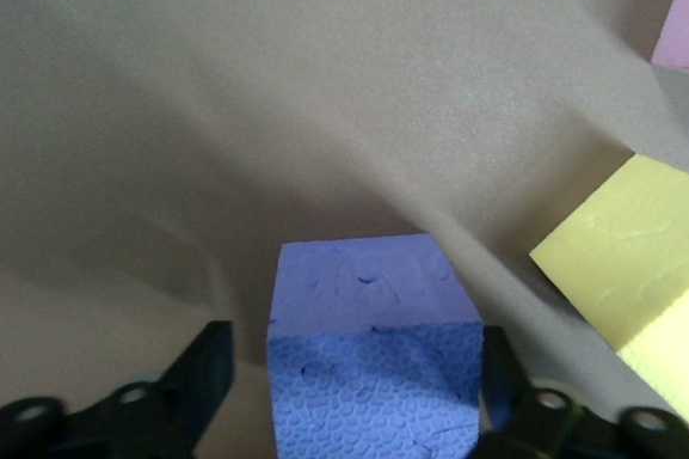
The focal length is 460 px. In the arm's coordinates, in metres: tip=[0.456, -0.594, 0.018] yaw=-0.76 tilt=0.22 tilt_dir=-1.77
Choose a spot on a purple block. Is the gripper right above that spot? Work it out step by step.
Purple block: pixel (375, 330)
Going straight down, the gripper lands at: (356, 352)
Gap right in the picture ~ 0.004 m
Gap up in the picture ~ 0.033 m
Picture right, in the arm's axes = (cos(yaw), sin(yaw)) = (cos(-0.76), sin(-0.76)) = (0.725, -0.689)
Picture up, in the arm's axes = (-sin(yaw), cos(yaw)) = (0.689, 0.725)
Move = gap right * picture right + gap up * picture up = 0.004 * (0.725, -0.689) + 0.033 * (0.689, 0.725) = (0.026, 0.021) m
New position = tip + move = (0.456, -0.594) + (0.026, 0.021) = (0.482, -0.573) m
Distance to move = sqrt(0.026**2 + 0.021**2) = 0.033 m
Lined up (within 0.02 m)? 0.033 >= 0.02, so no
